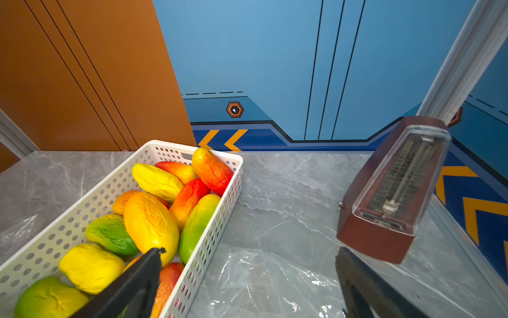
**Question:** need to line the fingers up with the metronome at <385, 192>, which way, left or right? Reply in plain English.
**Answer:** With respect to the fingers, the metronome at <385, 192> is located on the right.

**Question:** How much more must the gripper move forward for its fingers to be level with the metronome at <385, 192>? Reply in plain English.
**Answer:** The along-axis distance from the fingertips to the metronome at <385, 192> works out to 13.3 cm.

